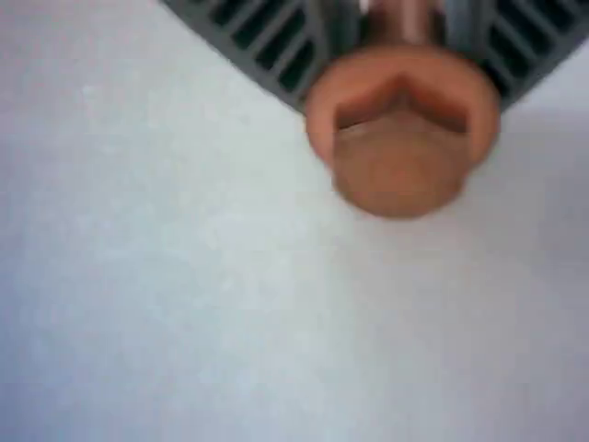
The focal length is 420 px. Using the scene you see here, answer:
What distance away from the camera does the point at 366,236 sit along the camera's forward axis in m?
0.124

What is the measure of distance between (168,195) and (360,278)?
0.066 meters

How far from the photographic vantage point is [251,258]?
0.130 m

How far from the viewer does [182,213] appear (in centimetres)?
11.8

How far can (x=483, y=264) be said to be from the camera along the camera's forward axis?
0.132 metres

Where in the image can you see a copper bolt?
(402, 139)

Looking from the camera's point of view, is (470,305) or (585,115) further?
(470,305)

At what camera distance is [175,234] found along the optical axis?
0.123m

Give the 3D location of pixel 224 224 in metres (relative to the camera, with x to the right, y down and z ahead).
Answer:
(-0.017, 0.002, 0.121)

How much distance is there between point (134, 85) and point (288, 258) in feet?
0.215

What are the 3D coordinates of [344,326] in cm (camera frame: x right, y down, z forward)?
(2.2, 4.1, 15.4)

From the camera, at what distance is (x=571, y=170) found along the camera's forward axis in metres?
0.109

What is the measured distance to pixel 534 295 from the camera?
142 mm

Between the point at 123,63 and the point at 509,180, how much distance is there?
10.1cm

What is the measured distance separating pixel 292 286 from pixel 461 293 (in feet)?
0.187

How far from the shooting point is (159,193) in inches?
4.45
